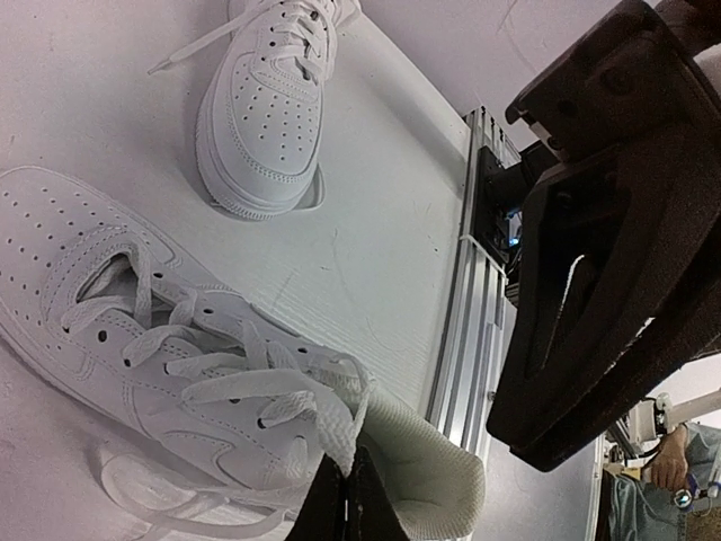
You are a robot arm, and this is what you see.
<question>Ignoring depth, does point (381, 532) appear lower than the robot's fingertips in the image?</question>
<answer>Yes.</answer>
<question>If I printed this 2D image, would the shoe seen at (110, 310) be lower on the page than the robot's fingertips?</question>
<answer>No.</answer>
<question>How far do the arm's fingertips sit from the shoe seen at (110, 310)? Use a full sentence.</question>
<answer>Measured at the fingertips, my distance to the shoe seen at (110, 310) is 9.6 centimetres.</answer>
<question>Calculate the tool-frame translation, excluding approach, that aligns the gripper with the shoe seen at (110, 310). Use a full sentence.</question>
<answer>The alignment correction needed for the shoe seen at (110, 310) in the gripper's own frame is 8.6 centimetres to the left and 2.1 centimetres up.</answer>
